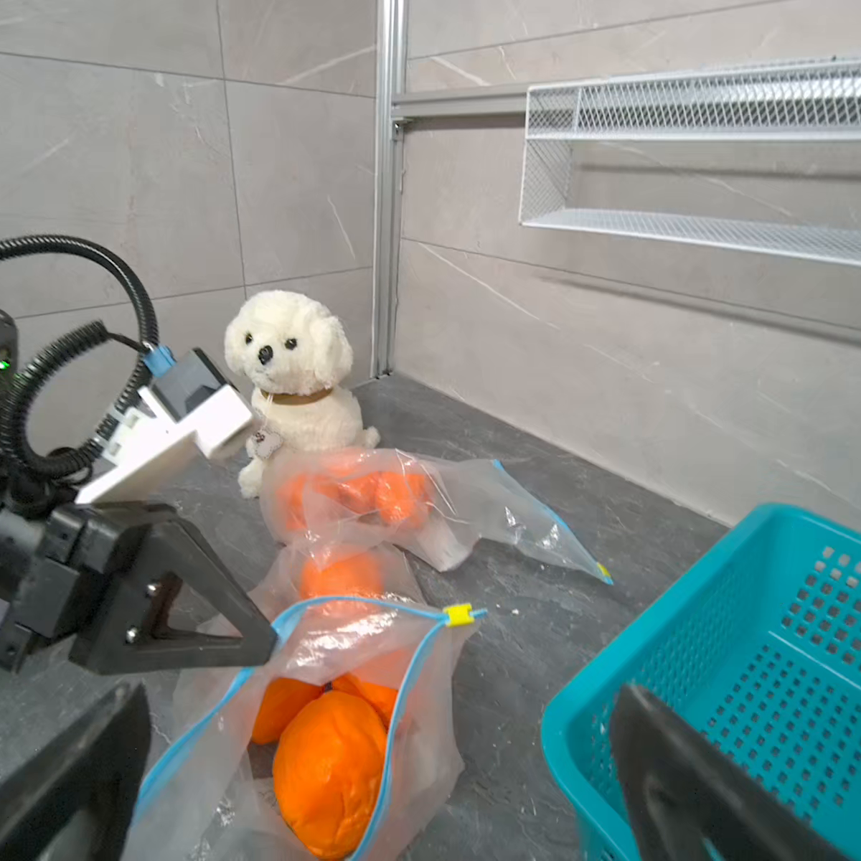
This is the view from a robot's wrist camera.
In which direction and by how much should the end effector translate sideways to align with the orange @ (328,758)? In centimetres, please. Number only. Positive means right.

-4

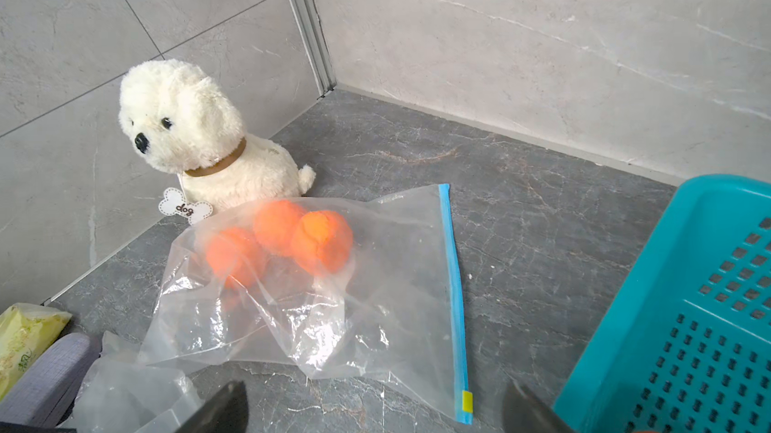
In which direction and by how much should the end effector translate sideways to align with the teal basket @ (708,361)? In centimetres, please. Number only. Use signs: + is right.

26

